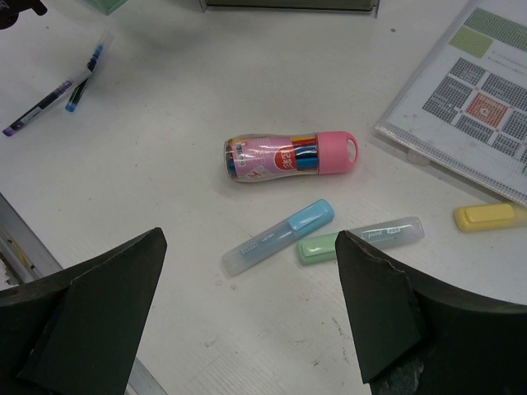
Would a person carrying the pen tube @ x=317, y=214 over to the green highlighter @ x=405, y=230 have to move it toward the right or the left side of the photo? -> Right.
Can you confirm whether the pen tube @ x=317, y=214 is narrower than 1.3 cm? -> No.
